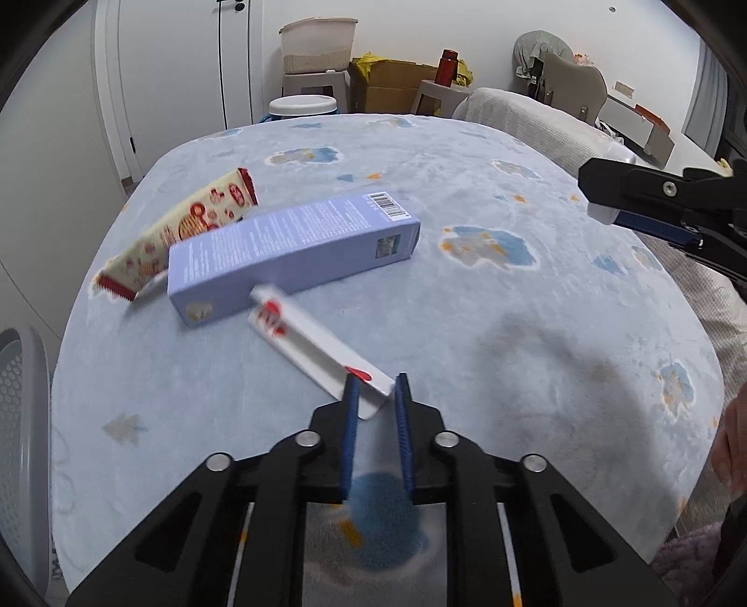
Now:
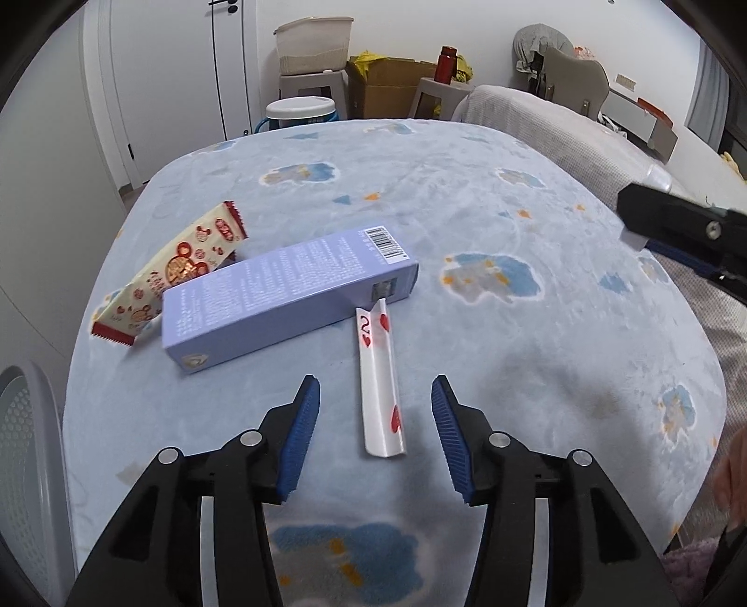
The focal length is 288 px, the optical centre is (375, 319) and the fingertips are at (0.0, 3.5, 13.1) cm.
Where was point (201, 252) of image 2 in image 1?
[213, 213]
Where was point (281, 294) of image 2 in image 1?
[291, 243]
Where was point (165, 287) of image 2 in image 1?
[175, 243]
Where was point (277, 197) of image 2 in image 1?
[282, 175]
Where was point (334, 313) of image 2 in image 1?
[338, 267]
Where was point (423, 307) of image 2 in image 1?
[423, 268]
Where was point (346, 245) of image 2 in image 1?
[352, 206]
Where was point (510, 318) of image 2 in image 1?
[508, 283]
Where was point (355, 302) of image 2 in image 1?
[360, 258]
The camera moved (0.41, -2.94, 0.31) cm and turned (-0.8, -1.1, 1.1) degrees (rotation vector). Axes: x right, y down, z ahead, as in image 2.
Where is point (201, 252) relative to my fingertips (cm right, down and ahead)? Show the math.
Match in image 1: (213, 213)
Lens distortion: too large to triangulate
Depth by eye ~ 15.8 cm
Right of the camera ~ -11.2 cm
Down from the camera ~ -4.3 cm
Offset = (right, down, depth) - fingertips = (-11.2, -4.3, 15.8) - (0.0, 3.5, 13.1) = (-11.2, -7.8, 2.7) cm
Would closing now pinch that exact spot? no
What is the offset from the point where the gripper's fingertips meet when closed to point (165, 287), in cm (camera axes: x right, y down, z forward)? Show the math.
Match in image 1: (175, 243)
Lens distortion: too large to triangulate
Depth by eye ~ 13.9 cm
Right of the camera ~ -12.6 cm
Down from the camera ~ -1.9 cm
Offset = (right, down, depth) - fingertips = (-12.6, -1.9, 13.9) - (0.0, 3.5, 13.1) = (-12.6, -5.4, 0.8) cm
Would closing now pinch that exact spot? no
